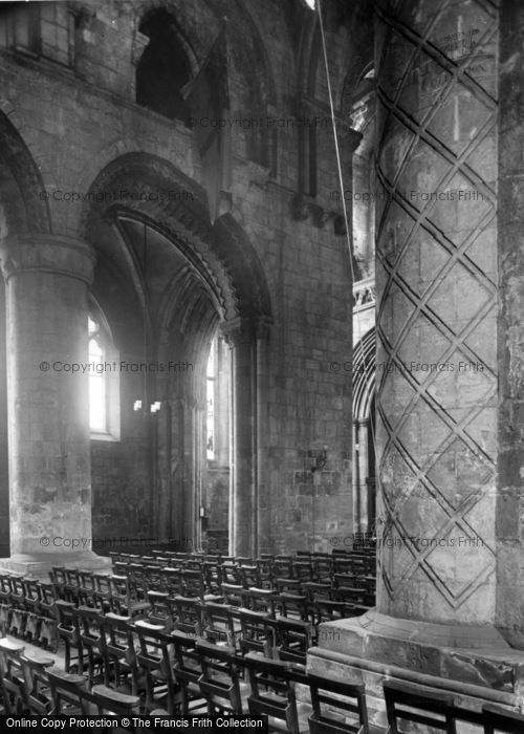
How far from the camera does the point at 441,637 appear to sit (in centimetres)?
456

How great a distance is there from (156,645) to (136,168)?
11.3 meters

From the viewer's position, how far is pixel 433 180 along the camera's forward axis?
4.90 m

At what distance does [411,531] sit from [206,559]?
8.37 meters

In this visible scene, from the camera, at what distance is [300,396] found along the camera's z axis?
17.3m

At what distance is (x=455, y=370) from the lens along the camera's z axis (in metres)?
4.75

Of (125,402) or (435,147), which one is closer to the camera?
(435,147)

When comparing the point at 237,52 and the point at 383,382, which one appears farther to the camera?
the point at 237,52

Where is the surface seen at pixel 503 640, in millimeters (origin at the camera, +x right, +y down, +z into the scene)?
(1436, 1623, 4477)

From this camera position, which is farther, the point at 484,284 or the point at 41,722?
the point at 484,284

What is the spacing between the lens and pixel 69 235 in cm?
1292

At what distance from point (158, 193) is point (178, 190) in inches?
17.2

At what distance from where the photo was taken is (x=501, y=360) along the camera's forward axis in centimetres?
467

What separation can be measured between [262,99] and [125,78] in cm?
356

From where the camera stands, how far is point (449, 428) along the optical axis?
15.5 ft

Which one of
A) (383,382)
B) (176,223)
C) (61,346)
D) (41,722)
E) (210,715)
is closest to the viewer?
(41,722)

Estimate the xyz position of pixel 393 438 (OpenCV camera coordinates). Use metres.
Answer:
(0.88, 0.48, 5.01)

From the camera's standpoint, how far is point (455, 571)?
15.2 ft

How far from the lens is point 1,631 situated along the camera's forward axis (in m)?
6.04

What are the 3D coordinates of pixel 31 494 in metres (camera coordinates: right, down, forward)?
(-3.71, 2.05, 12.15)

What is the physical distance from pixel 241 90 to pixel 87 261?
5.97 meters

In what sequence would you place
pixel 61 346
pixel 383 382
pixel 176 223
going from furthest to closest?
pixel 176 223 > pixel 61 346 > pixel 383 382

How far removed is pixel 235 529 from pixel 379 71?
1266cm
